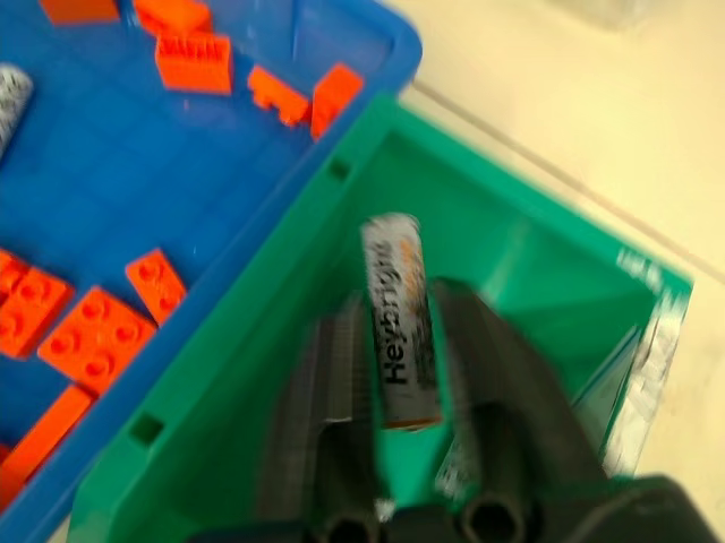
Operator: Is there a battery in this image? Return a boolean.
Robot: True
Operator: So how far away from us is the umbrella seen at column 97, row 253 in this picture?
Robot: Not visible.
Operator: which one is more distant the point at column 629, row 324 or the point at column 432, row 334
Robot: The point at column 629, row 324.
